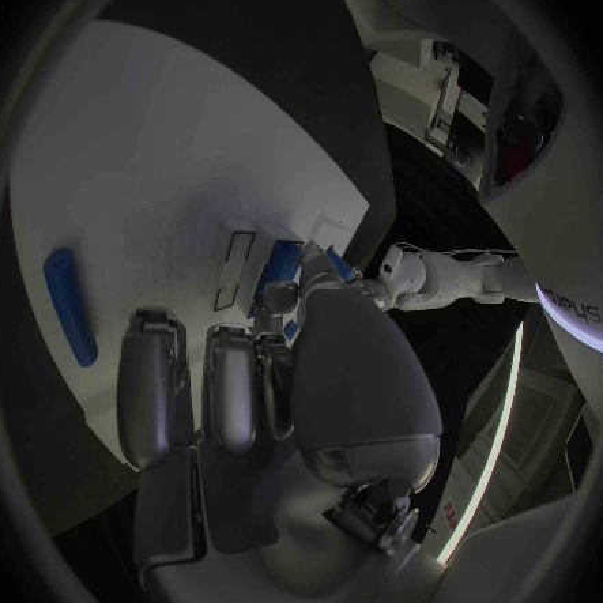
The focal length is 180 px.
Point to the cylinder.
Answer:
(70,306)

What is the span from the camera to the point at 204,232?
9.8 cm

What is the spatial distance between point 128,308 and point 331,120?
7.21 inches

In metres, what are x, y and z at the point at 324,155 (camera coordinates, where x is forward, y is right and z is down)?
(0.144, 0.022, -0.104)

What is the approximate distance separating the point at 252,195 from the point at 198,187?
1.57 inches

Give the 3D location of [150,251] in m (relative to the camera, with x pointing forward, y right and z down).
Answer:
(0.074, -0.079, -0.022)

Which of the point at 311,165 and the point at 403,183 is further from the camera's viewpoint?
the point at 403,183

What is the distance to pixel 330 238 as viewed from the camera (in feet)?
0.772

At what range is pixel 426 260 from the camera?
1.227ft

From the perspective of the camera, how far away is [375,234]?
19.00 inches

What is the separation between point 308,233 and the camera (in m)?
0.198

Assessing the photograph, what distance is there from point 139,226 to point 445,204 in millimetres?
1586

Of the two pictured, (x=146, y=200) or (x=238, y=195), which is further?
(x=238, y=195)

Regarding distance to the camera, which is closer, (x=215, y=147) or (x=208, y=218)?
(x=215, y=147)

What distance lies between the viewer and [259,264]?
0.137m

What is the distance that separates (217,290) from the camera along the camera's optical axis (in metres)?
0.121

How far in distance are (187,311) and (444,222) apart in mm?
1518

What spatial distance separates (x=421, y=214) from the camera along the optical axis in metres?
1.094
